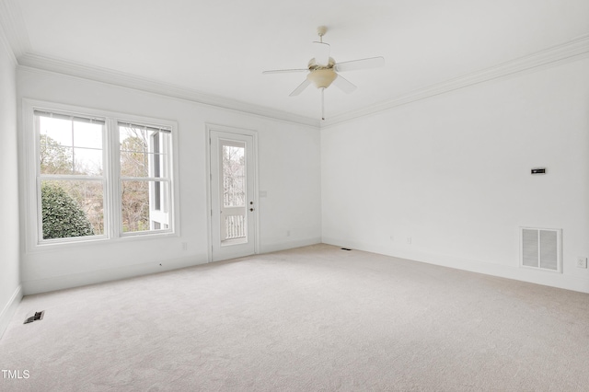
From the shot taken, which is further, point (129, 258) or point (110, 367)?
point (129, 258)

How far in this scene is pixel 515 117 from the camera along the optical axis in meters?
3.67

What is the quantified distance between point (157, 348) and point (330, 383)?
133cm

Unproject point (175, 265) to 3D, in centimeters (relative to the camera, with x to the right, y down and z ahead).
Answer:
(-184, 107, 437)

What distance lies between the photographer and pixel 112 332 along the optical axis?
7.90 ft

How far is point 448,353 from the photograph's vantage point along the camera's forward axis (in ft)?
6.67

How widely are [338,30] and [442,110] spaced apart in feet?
7.92

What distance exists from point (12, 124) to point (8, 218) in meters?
1.03

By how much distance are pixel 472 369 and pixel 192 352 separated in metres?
1.92

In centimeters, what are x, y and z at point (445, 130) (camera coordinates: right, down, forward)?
(232, -101, 436)

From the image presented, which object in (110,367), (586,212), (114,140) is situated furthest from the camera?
(114,140)

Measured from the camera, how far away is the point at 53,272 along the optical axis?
3439 mm

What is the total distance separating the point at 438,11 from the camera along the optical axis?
8.52ft

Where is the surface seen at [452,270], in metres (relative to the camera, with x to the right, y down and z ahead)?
(2.29, 1.09, 4.11)

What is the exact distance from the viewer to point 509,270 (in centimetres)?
374

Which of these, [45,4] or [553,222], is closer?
[45,4]

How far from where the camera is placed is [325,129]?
6.29 metres

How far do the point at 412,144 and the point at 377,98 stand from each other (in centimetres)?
100

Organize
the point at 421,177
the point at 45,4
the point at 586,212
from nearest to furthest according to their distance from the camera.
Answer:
the point at 45,4 → the point at 586,212 → the point at 421,177

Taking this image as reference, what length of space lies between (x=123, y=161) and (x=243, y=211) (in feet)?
6.77

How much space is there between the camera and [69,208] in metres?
3.65

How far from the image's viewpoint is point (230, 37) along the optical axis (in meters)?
2.98

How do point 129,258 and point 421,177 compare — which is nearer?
point 129,258
